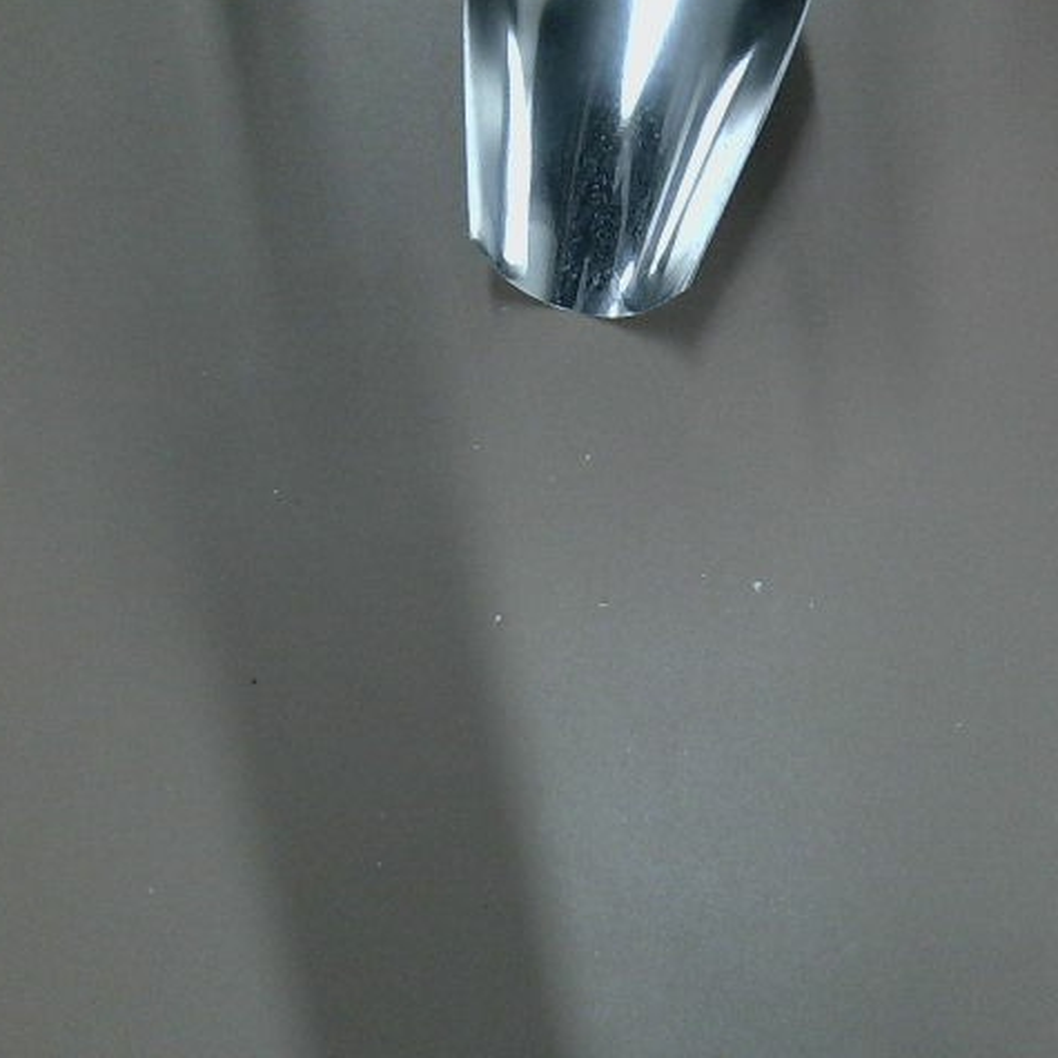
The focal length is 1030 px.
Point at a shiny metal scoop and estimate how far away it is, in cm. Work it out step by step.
Location: (629, 143)
Opposite edges: (466, 154), (749, 154)
Span in pixels = 749 − 466 = 283 px
True span ≈ 8.3 cm
Distance from the camera = focal length × true span ÷ span in pixels = 1030 × 8.3 ÷ 283 = 30.2 cm
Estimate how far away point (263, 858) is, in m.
0.344
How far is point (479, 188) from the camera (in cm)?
30.7
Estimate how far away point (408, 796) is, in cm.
34.1
